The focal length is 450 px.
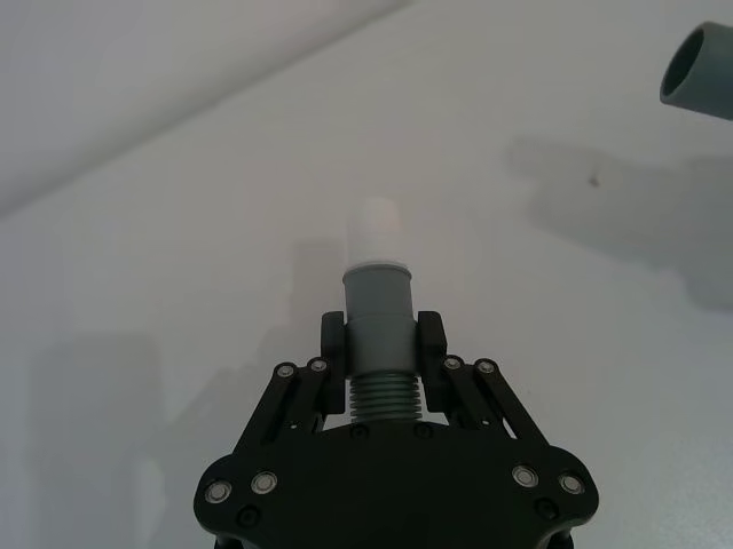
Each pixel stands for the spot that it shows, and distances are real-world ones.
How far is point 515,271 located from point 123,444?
20.7 cm

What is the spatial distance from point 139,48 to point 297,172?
121mm

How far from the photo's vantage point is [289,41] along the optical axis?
31.9 centimetres

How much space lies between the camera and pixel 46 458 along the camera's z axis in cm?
20.7

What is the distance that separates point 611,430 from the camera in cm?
18.9

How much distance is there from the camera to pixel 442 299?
0.226 meters

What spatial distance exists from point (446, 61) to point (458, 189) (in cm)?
10.6

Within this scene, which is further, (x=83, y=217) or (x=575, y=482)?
(x=83, y=217)

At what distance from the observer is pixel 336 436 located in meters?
0.110

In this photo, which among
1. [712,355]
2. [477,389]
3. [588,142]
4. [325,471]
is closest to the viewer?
[325,471]

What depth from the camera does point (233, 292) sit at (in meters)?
0.240

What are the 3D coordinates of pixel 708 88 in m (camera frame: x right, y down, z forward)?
(0.109, -0.060, 0.142)

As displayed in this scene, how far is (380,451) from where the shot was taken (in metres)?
0.105

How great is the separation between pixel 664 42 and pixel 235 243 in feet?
0.989

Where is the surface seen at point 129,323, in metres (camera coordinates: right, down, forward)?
(-0.124, 0.025, 0.236)

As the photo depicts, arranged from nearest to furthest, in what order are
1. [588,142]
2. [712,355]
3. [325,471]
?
1. [325,471]
2. [712,355]
3. [588,142]

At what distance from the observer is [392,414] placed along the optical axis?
0.146 metres

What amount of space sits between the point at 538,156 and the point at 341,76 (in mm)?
141

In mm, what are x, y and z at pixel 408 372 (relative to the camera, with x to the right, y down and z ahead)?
(14, 32, 149)

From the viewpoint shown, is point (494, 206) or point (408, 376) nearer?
point (408, 376)

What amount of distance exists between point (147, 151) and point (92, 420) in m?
0.170

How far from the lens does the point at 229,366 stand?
22.2 centimetres
